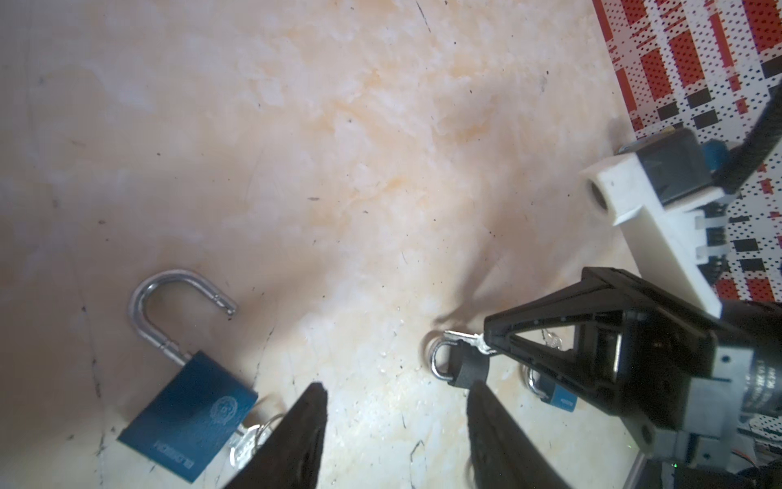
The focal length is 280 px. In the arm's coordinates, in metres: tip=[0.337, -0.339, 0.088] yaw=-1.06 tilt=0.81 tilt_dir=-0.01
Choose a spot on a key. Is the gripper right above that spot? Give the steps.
Key: pixel (461, 337)
Where the gripper would land: (331, 362)
Offset right in the picture ~ 0.093 m
Offset up in the picture ~ 0.009 m
Picture right, in the arm's axes = (cos(yaw), sin(yaw)) = (cos(-1.06), sin(-1.06)) = (0.489, -0.872)
Picture up, in the arm's axes = (-sin(yaw), cos(yaw)) = (0.872, 0.489)
Move = offset right * picture right + offset up * picture up = 0.093 * (0.489, -0.872) + 0.009 * (0.872, 0.489) = (0.053, -0.077) m
New position = tip + move = (0.337, -0.339) + (0.053, -0.077) = (0.390, -0.416) m
Length of the move = sqrt(0.053**2 + (-0.077)**2) = 0.093 m
Lined up (within 0.02 m)? 0.093 >= 0.02, so no
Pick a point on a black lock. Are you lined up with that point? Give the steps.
Black lock: pixel (463, 365)
Where the gripper would land: (331, 362)
Offset right in the picture ~ 0.090 m
Offset up in the picture ~ -0.008 m
Picture right, in the arm's axes = (cos(yaw), sin(yaw)) = (cos(-1.06), sin(-1.06)) = (0.489, -0.872)
Picture up, in the arm's axes = (-sin(yaw), cos(yaw)) = (0.872, 0.489)
Move = offset right * picture right + offset up * picture up = 0.090 * (0.489, -0.872) + (-0.008) * (0.872, 0.489) = (0.037, -0.082) m
New position = tip + move = (0.337, -0.339) + (0.037, -0.082) = (0.374, -0.421) m
Length of the move = sqrt(0.037**2 + (-0.082)**2) = 0.090 m
Lined up (within 0.02 m)? 0.090 >= 0.02, so no
